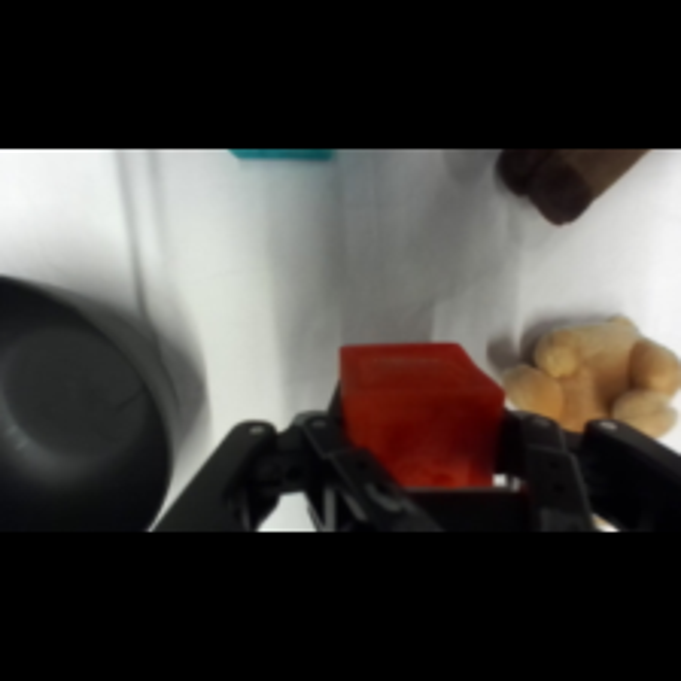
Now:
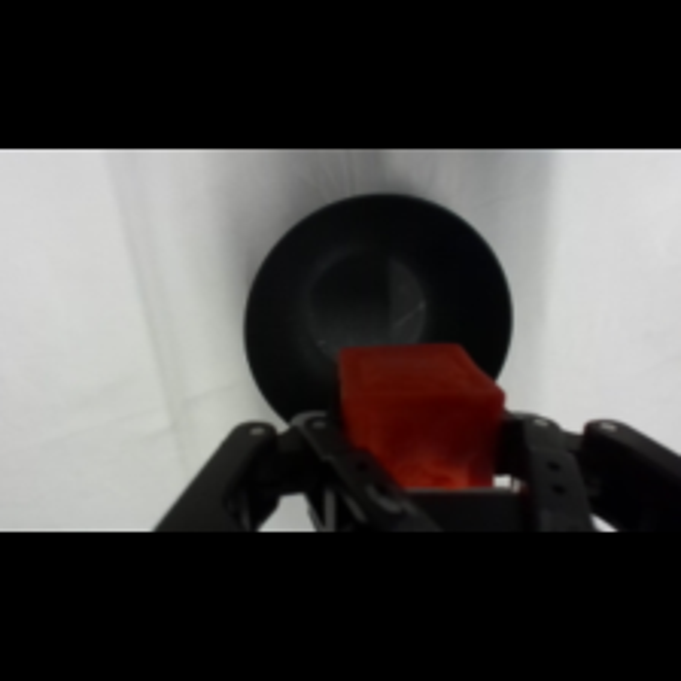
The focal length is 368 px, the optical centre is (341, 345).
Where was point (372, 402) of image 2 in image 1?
moved
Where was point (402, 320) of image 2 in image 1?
[123, 406]
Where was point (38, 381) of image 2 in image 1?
out of view
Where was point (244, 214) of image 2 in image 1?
out of view
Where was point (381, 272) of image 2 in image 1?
[89, 348]
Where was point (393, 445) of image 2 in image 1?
moved
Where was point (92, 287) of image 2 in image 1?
out of view
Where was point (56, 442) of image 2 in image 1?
out of view
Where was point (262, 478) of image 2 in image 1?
on the gripper
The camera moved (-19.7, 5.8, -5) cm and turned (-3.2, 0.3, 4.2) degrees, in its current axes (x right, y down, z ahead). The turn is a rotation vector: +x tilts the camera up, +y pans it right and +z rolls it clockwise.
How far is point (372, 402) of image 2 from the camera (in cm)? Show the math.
Match in image 1: it moved, so can't triangulate
Estimated depth ≈ 11.7 cm
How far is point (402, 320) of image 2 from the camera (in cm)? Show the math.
Match in image 1: (123, 406)
Lens distortion: small
With the camera's turn undone = (123, 406) rotated by (3.2, -0.3, -4.2) degrees = (127, 401)
Disparity in x = 127 - 402 = -275 px
Pixels from centre = 127 - 341 = -214 px
Depth = (focal length · move right - pixels from centre · move ahead) / disparity = (368 · (-19.7) - (-214) · (-5)) / (-275) = (-7249.6 - 1070) / (-275) = -8319.6 / (-275) = 30.3 cm
